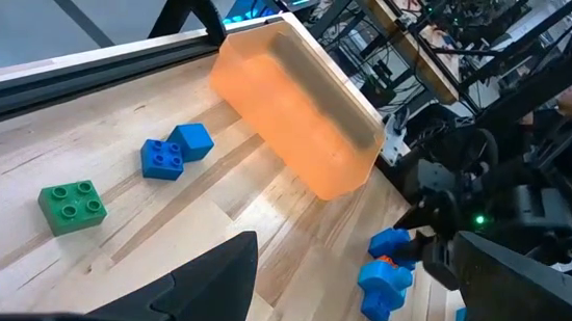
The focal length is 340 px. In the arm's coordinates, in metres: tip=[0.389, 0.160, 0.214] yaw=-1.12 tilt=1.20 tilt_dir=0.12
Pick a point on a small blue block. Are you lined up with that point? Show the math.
Small blue block: at (374, 310)
Where the gripper would land if it went straight down: below the image
Offset right in the image ≈ 0.238 m
Offset up in the image ≈ 0.110 m
Image right, in the arm's axes = (cos(yaw), sin(yaw)) = (cos(-1.12), sin(-1.12)) = (0.436, -0.900)
Image up, in the arm's axes = (-sin(yaw), cos(yaw)) = (0.900, 0.436)
Move = offset right × image right + offset up × image up = 0.238 × (0.436, -0.900) + 0.110 × (0.900, 0.436) = (0.203, -0.166) m
Goal = tip + move = (0.389, 0.160) + (0.203, -0.166) = (0.592, -0.006) m
Length of the move = √(0.203² + (-0.166)²) = 0.262 m
Lined up (within 0.02 m)? 0.262 ≥ 0.02, so no
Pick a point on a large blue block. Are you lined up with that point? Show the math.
Large blue block: at (391, 238)
Where the gripper would land if it went straight down: below the image
Offset right in the image ≈ 0.254 m
Offset up in the image ≈ 0.208 m
Image right, in the arm's axes = (cos(yaw), sin(yaw)) = (cos(-1.12), sin(-1.12)) = (0.436, -0.900)
Image up, in the arm's axes = (-sin(yaw), cos(yaw)) = (0.900, 0.436)
Move = offset right × image right + offset up × image up = 0.254 × (0.436, -0.900) + 0.208 × (0.900, 0.436) = (0.298, -0.138) m
Goal = tip + move = (0.389, 0.160) + (0.298, -0.138) = (0.687, 0.022) m
Length of the move = √(0.298² + (-0.138)²) = 0.328 m
Lined up (within 0.02 m)? 0.328 ≥ 0.02, so no
